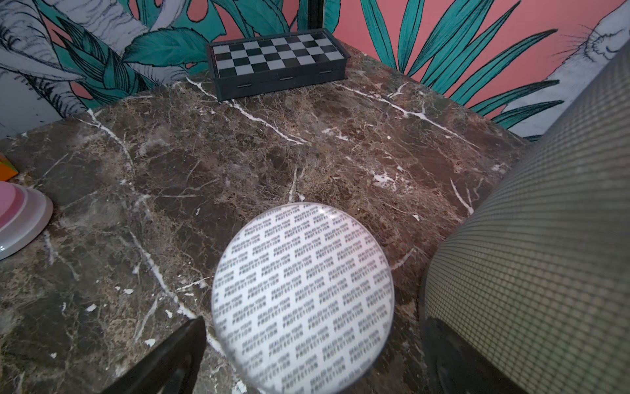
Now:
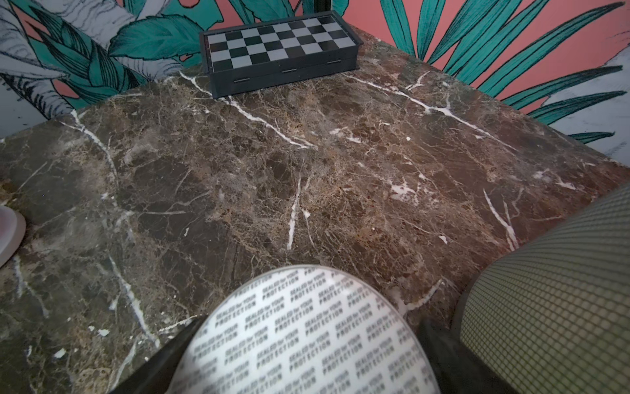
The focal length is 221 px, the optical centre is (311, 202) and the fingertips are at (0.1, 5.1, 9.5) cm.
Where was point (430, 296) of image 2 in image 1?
[404, 261]
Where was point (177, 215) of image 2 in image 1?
[188, 198]
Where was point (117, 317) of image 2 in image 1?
[140, 279]
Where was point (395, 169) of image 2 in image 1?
[377, 162]
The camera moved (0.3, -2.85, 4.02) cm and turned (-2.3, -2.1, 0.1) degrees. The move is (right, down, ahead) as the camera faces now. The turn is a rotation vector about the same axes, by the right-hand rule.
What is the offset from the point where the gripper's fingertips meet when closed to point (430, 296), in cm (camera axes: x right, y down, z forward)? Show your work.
Same point in image 1: (404, 261)
Lens distortion: small
Corrected for the turn = (404, 261) rotated by (2.3, 2.1, -0.1) degrees = (413, 252)
Disparity in y = 252 - 296 = -44 px
Pixels from centre = 252 - 202 = 50 px
Depth = (focal length * move down - pixels from centre * move ahead) / disparity = (221 * (-2.85) - 50 * 4.02) / (-44) = (-629.85 - 201) / (-44) = -830.85 / (-44) = 18.9 cm
Right of the camera ~ 10.1 cm
Down from the camera ~ 7.5 cm
Offset = (right, down, depth) - fingertips = (10.1, 7.5, 18.9) - (0.1, 5.1, 9.5) = (10.0, 2.4, 9.4) cm
Between the fingers? no
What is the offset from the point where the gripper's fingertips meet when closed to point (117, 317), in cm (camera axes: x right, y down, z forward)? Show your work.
Same point in image 1: (140, 279)
Lens distortion: small
Corrected for the turn = (140, 279) rotated by (2.3, 2.1, -0.1) degrees = (155, 268)
Disparity in y = 268 - 317 = -49 px
Pixels from centre = 268 - 202 = 66 px
Depth = (focal length * move down - pixels from centre * move ahead) / disparity = (221 * (-2.85) - 66 * 4.02) / (-49) = (-629.85 - 265.32) / (-49) = -895.17 / (-49) = 18.3 cm
Right of the camera ~ -16.2 cm
Down from the camera ~ 8.9 cm
Offset = (right, down, depth) - fingertips = (-16.2, 8.9, 18.3) - (0.1, 5.1, 9.5) = (-16.3, 3.8, 8.8) cm
Between the fingers? no
